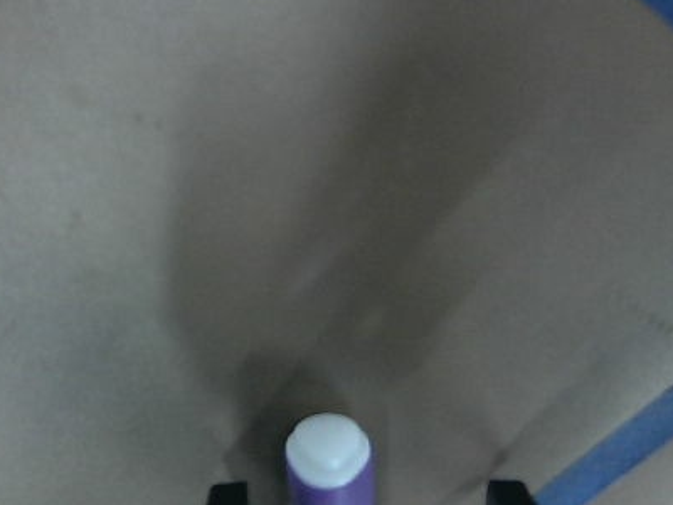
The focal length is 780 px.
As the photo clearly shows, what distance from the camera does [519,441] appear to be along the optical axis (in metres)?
0.151

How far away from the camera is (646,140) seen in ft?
0.390

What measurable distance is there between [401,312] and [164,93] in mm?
54

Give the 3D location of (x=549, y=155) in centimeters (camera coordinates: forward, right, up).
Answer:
(12.0, 3.2, 1.5)

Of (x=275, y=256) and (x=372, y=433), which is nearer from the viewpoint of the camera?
(x=275, y=256)

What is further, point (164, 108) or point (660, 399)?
point (660, 399)

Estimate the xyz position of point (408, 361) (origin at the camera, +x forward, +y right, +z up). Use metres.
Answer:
(0.140, 0.013, -0.019)

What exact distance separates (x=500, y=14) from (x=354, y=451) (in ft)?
0.256

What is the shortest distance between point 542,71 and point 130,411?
3.72 inches

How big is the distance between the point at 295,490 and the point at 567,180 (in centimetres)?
7.3

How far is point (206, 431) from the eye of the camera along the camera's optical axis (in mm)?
149

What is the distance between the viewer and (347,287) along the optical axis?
132mm

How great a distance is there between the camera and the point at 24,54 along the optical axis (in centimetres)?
11.0

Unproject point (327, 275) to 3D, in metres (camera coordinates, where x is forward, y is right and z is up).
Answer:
(0.131, -0.002, -0.004)

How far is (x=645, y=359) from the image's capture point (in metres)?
0.141

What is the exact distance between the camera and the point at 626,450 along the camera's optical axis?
6.00 inches

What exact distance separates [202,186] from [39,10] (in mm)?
34

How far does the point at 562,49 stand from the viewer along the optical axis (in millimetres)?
111

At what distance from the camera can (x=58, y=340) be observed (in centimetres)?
13.7

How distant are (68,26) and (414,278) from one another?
0.219 ft

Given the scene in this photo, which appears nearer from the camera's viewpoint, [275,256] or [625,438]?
[275,256]
